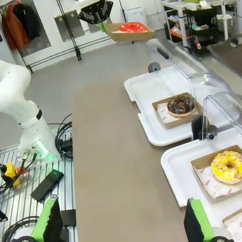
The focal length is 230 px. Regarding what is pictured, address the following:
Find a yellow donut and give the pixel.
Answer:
[227, 166]

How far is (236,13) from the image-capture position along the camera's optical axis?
2.834m

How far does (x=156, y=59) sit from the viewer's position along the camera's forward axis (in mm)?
1115

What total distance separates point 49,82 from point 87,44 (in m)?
1.154

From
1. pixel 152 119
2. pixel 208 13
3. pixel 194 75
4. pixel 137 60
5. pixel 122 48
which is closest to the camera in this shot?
pixel 194 75

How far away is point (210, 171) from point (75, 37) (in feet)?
13.191

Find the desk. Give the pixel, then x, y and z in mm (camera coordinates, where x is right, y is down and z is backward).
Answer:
(116,171), at (-12, 145, -650)

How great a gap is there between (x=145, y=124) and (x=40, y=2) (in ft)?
12.493

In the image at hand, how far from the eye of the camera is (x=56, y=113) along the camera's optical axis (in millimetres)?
2663

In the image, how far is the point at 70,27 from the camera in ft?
12.844

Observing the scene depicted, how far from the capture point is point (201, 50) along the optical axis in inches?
117.14

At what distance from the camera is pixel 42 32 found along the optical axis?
386.5 cm

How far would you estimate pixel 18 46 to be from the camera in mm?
3748

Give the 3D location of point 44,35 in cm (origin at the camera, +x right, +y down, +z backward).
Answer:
(-138.5, -160.6, -391.3)

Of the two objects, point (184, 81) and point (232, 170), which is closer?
point (232, 170)

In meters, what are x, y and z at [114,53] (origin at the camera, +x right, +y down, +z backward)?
(-0.098, -1.119, -3.723)

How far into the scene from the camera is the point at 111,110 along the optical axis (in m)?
0.908

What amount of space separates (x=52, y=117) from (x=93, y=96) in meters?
1.690
